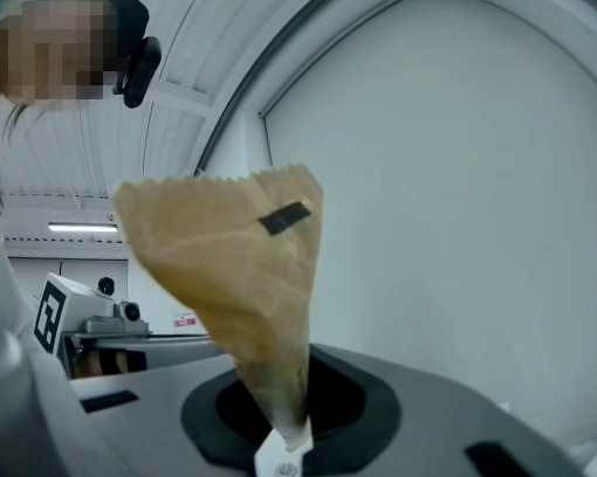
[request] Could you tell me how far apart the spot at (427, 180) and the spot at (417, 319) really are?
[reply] approximately 41.3cm
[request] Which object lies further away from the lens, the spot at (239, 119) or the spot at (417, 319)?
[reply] the spot at (239, 119)
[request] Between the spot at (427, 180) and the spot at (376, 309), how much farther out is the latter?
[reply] approximately 6.8cm
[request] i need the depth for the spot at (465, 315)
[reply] approximately 32.3cm
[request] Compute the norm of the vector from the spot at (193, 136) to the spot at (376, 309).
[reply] approximately 201.2cm
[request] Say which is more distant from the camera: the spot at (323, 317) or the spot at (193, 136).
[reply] the spot at (193, 136)
